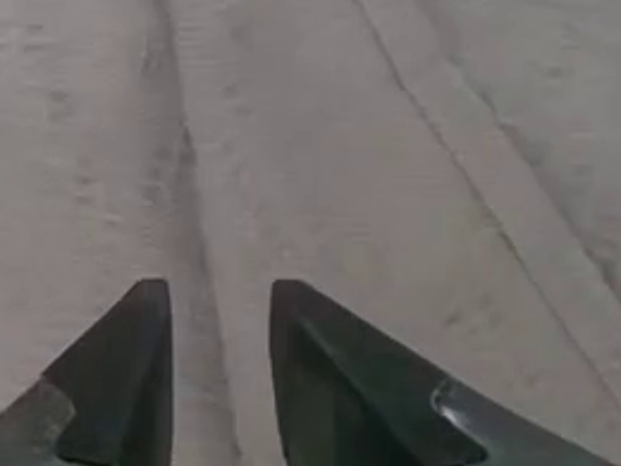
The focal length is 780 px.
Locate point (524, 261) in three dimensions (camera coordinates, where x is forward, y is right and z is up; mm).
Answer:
(226, 56, -7)

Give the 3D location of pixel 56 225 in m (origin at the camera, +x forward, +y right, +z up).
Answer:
(0.211, -0.072, 0.002)

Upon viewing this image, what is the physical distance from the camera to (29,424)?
0.208 feet

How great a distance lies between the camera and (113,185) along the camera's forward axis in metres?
0.215

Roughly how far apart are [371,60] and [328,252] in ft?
0.184

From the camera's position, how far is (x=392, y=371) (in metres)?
0.081

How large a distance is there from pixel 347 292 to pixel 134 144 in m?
0.072

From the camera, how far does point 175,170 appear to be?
0.218m

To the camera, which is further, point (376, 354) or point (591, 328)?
point (591, 328)

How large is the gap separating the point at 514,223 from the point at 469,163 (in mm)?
20

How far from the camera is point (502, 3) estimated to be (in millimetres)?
229

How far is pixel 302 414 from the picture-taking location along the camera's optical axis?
0.303 ft

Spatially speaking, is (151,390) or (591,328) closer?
(151,390)

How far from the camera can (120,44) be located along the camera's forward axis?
0.216m

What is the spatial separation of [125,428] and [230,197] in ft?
0.521

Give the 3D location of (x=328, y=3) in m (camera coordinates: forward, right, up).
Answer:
(0.226, 0.005, 0.066)

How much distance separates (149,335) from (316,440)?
2.1cm

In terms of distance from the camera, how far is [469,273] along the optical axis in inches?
8.88

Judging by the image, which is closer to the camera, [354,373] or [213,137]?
[354,373]

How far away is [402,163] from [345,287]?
39mm

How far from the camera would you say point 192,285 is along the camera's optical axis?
0.217 metres
